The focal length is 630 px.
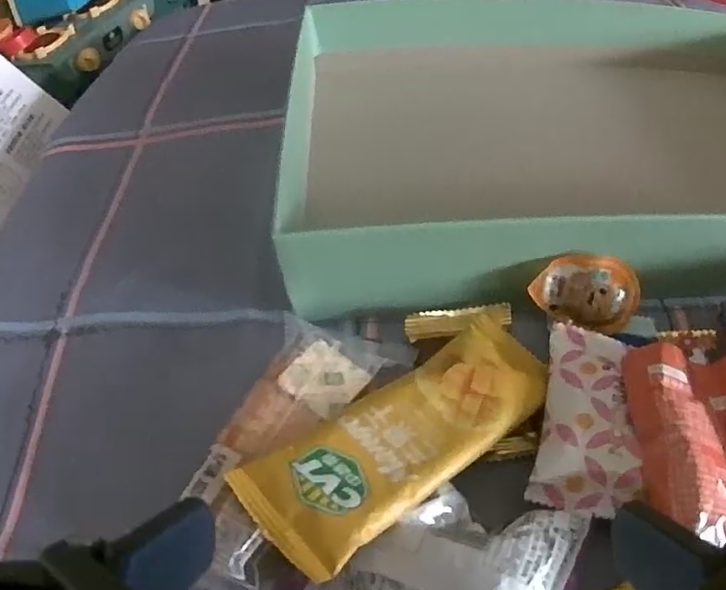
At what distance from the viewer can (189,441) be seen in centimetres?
26.1

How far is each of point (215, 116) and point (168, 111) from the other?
0.045 meters

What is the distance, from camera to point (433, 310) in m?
0.292

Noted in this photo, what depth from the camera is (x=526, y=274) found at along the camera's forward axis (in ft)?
0.906

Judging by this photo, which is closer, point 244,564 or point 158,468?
point 244,564

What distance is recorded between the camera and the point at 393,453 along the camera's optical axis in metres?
0.217

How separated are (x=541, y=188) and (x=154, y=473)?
253mm

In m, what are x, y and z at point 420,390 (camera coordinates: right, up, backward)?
(0.022, -0.037, -0.238)

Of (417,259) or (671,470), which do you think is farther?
(417,259)

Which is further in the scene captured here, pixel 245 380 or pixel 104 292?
pixel 104 292

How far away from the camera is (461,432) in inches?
8.89

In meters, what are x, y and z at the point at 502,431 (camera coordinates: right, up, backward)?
(0.053, -0.052, -0.230)

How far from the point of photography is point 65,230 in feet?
1.193

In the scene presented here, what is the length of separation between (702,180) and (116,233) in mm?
362

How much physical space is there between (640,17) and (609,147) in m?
0.136

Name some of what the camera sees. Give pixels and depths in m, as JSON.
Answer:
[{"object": "plaid cloth", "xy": [95, 286], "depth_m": 0.328}]

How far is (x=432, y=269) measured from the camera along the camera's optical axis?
0.274m

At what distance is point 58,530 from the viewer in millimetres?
234
